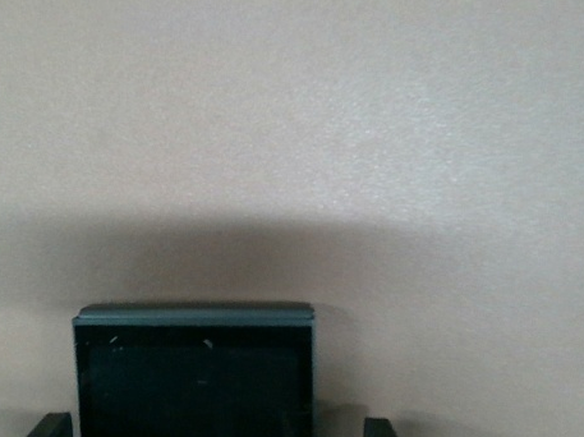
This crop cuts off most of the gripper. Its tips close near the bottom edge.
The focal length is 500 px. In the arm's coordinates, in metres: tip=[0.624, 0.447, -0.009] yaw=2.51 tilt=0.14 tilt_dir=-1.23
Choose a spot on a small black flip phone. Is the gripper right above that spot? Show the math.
Small black flip phone: at (194, 424)
Spot straight below the gripper: (222, 427)
Gap right in the image: about -0.004 m
Gap up in the image: about 0.009 m
Image right, in the arm's axes = (cos(yaw), sin(yaw)) = (cos(2.51), sin(2.51)) = (-0.807, 0.590)
Image up, in the arm's axes = (-sin(yaw), cos(yaw)) = (-0.590, -0.807)
Move = gap right * image right + gap up * image up = -0.004 * (-0.807, 0.590) + 0.009 * (-0.590, -0.807) = (-0.002, -0.010) m
Goal = tip + move = (0.624, 0.447) + (-0.002, -0.010) = (0.622, 0.437) m
Length of the move = sqrt((-0.002)^2 + (-0.010)^2) = 0.010 m
Lined up (within 0.02 m)? 0.010 < 0.02, so yes
